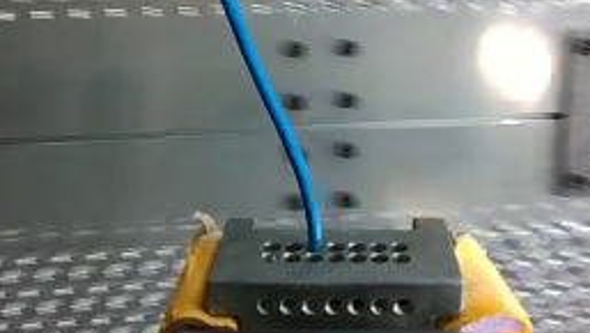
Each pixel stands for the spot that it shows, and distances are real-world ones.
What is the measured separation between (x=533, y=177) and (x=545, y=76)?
0.061 m

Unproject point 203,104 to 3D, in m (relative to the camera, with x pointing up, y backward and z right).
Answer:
(0.036, -0.399, -0.053)

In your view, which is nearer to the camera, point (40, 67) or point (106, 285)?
point (40, 67)

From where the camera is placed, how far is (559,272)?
0.427 meters

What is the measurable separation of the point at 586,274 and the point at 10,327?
0.353m

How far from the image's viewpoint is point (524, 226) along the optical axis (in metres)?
0.420

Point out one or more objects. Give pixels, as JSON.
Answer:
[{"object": "blue cable", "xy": [246, 44]}, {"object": "black connector", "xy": [334, 276]}]

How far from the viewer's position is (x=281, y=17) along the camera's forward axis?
39.1cm

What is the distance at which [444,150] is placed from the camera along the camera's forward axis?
409 millimetres

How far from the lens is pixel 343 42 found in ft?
1.294

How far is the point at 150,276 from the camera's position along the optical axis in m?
0.417

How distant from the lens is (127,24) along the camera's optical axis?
38.9cm

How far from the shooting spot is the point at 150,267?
1.366 feet

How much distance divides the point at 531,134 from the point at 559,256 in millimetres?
80

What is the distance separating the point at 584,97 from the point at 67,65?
297mm

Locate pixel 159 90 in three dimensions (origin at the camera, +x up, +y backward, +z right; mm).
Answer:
(43, -396, -77)
